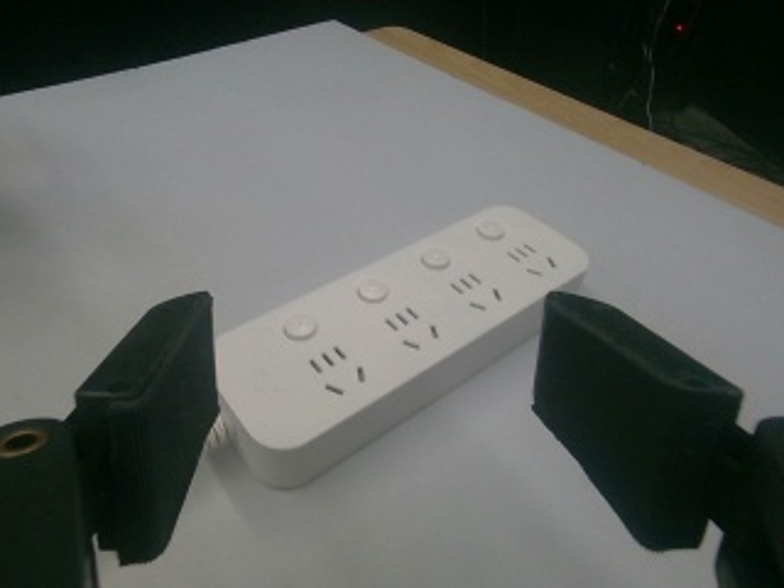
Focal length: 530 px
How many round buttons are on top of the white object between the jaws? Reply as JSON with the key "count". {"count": 4}
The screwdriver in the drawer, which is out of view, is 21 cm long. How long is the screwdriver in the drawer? The screwdriver in the drawer is 21 cm long.
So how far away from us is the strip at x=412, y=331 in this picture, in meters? The strip at x=412, y=331 sits 0.244 m from the camera.
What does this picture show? A white power strip lies on a pale table surface between the two dark jaws of a gripper, with a dark background behind.
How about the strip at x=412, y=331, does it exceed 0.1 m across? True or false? false
